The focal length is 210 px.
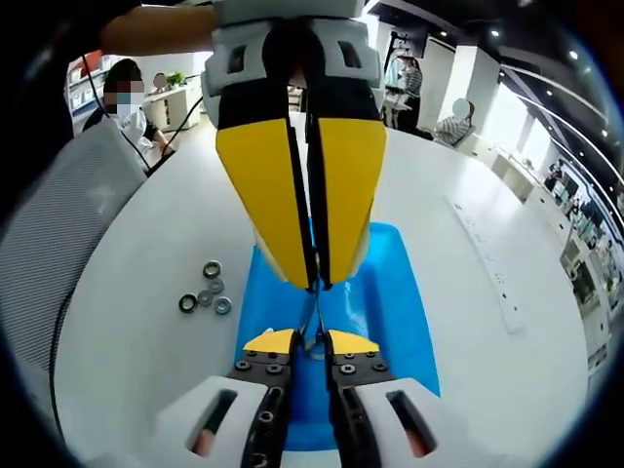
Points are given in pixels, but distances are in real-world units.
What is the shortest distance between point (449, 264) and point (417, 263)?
0.185 ft

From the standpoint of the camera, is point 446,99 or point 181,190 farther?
point 446,99

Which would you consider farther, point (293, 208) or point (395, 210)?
point (395, 210)

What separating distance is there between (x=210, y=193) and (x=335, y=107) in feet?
0.863

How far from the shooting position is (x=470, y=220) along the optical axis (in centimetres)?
31.1

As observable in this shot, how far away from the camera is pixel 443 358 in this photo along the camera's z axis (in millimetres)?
144

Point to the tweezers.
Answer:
(317,304)

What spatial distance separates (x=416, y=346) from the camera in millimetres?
116

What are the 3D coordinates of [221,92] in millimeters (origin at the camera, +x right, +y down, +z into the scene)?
(-32, -51, 53)

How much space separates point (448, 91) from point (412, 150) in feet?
13.421

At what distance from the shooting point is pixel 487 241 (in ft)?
0.907

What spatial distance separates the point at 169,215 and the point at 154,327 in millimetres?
152

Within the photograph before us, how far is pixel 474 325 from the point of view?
168 mm

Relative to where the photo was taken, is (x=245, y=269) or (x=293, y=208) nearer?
(x=293, y=208)

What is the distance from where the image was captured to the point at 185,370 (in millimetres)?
115

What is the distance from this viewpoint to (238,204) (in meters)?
0.255

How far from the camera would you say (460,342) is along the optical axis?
15.4 centimetres

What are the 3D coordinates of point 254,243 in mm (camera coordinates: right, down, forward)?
(-62, 5, 214)
